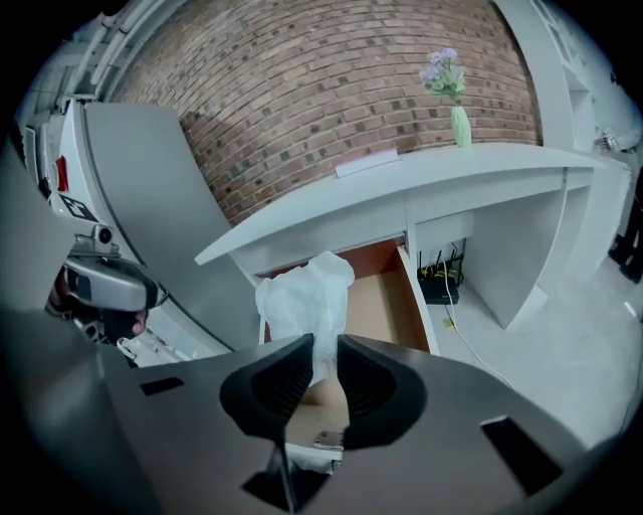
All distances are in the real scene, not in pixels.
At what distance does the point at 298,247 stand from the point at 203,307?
52.8 centimetres

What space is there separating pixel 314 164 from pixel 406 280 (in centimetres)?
66.3

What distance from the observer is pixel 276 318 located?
0.387ft

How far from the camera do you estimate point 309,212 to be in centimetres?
15.4

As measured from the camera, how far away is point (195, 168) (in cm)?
58.1

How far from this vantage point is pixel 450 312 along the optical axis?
67.3 centimetres

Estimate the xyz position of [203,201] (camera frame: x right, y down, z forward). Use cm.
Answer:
(-60.0, -27.5, 61.9)

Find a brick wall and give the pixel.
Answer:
[332,91]

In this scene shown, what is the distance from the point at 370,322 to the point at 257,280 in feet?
0.869

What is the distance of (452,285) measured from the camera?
0.738 m

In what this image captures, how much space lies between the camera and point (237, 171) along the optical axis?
0.680 meters

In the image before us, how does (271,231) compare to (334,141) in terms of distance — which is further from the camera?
(334,141)

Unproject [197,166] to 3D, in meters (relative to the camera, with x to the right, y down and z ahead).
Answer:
(-0.670, -0.481, 0.596)

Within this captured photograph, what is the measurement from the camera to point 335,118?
538mm

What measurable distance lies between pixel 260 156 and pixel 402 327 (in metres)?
0.884

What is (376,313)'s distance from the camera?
312 mm

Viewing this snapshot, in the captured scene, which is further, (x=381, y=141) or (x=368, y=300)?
(x=381, y=141)

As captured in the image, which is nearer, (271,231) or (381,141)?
(271,231)
